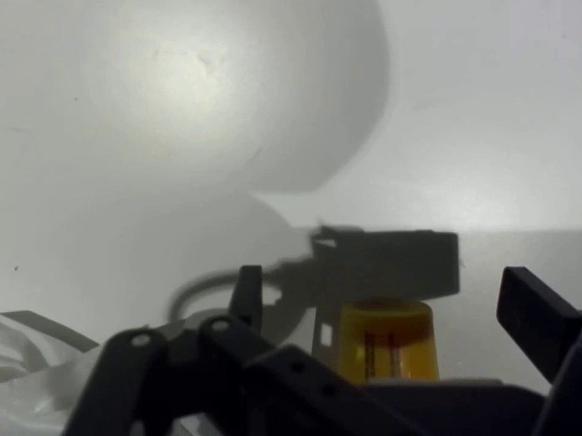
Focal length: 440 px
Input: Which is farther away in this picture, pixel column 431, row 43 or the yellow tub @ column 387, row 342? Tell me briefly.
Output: Pixel column 431, row 43 sits farther back.
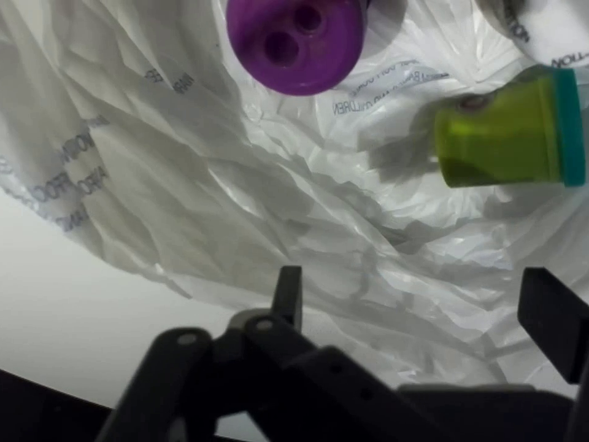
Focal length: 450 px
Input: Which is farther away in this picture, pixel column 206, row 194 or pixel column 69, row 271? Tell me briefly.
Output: Pixel column 69, row 271 sits farther back.
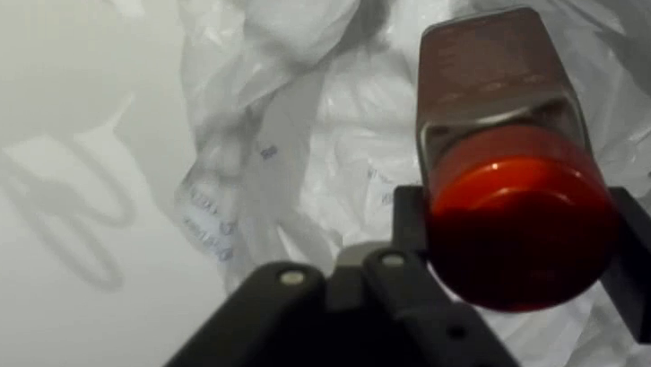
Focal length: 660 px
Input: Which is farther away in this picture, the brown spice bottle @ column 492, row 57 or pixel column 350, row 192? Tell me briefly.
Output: Pixel column 350, row 192 sits farther back.
